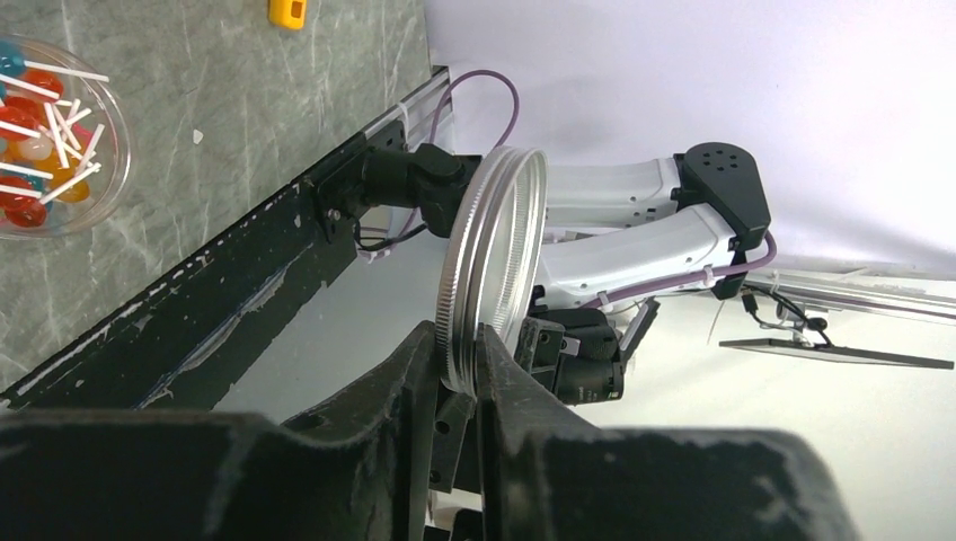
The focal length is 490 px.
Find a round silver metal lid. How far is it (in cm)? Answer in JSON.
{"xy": [512, 241], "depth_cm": 18.2}
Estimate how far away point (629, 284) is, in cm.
40.8
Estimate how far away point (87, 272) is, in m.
0.284
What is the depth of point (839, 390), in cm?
84.3
